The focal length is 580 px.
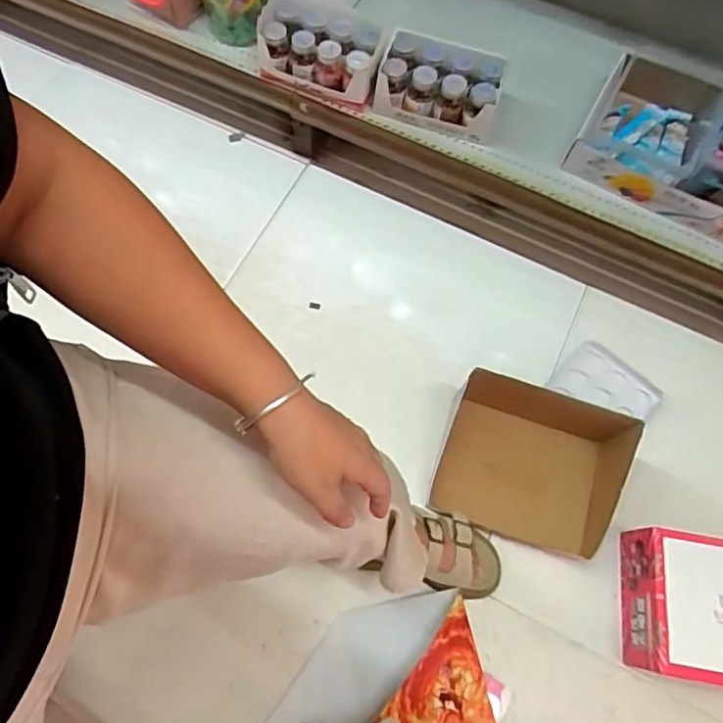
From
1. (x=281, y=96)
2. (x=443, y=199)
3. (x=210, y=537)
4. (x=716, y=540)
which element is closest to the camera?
(x=210, y=537)

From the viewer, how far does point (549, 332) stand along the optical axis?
3.534ft

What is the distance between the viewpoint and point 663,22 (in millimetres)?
1025

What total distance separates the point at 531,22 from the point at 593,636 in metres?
1.030

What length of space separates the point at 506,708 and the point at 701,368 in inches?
25.92

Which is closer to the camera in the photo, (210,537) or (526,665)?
(210,537)

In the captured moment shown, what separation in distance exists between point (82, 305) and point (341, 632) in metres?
0.716

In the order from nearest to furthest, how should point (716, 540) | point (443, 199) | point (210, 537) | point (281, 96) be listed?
1. point (210, 537)
2. point (716, 540)
3. point (281, 96)
4. point (443, 199)

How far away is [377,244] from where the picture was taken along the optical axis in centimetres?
116.4

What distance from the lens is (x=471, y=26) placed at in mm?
1073

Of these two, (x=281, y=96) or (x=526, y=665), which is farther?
(x=281, y=96)

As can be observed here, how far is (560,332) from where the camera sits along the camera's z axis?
1073 millimetres

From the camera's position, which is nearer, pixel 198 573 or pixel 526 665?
pixel 198 573

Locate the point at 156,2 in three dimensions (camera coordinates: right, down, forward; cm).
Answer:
(-37.0, -64.6, 100.0)

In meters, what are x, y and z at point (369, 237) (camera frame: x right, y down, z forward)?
(0.014, -0.252, 1.168)

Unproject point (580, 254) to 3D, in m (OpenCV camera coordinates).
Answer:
(0.392, -0.195, 1.069)

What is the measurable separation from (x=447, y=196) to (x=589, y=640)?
2.601ft

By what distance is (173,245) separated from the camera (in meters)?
0.321

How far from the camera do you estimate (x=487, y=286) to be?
1120 millimetres

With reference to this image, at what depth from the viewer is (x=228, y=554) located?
460mm

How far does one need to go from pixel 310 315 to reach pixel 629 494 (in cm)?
60.5

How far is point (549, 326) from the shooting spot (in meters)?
1.080

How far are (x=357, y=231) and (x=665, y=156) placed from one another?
1.794 feet
